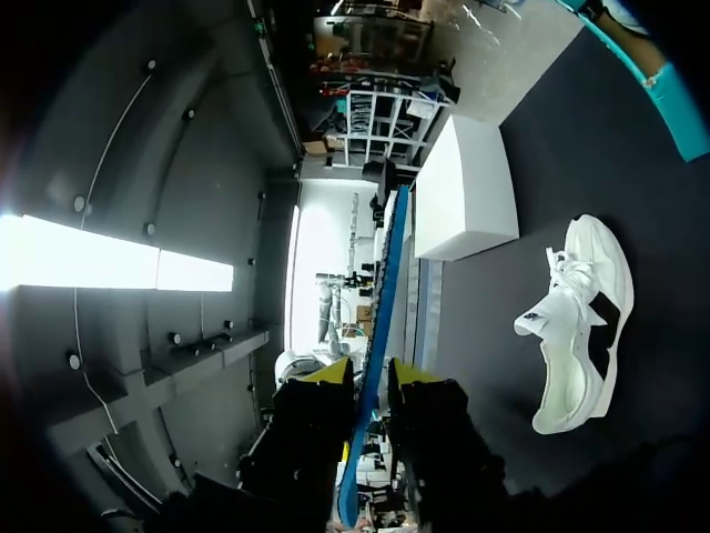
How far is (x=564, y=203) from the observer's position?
0.936 ft

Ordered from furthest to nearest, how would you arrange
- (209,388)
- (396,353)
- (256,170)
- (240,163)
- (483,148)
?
(256,170) → (240,163) → (209,388) → (396,353) → (483,148)

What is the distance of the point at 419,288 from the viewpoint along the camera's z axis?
4.088 feet

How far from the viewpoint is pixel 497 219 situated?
1.375 ft

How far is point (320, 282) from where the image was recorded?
1.674m

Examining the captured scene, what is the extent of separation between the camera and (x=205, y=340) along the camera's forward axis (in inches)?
111.65

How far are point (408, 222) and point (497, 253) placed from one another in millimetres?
1044

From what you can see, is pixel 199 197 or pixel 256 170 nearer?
pixel 199 197

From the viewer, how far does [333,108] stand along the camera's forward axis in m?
2.711

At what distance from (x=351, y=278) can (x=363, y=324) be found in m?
2.860

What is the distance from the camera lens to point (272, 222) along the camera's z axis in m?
4.582

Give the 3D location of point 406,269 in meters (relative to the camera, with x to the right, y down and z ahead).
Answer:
(0.235, -0.027, 1.556)

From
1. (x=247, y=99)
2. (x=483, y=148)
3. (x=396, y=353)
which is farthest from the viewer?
(x=247, y=99)

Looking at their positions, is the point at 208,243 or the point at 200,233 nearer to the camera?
the point at 200,233

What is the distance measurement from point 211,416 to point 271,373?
1854mm

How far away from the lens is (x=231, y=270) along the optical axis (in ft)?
7.233

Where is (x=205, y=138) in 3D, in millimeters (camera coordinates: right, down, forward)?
(-2382, -1939, 2288)

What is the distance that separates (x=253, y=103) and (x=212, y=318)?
137.07 inches

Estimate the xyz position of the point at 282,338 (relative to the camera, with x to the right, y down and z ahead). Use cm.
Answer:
(-184.5, 133.8, 444.2)

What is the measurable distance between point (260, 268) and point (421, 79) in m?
4.500

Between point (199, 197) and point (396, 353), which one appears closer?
point (396, 353)

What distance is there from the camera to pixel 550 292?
22.2 centimetres

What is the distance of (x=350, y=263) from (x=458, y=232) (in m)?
3.718
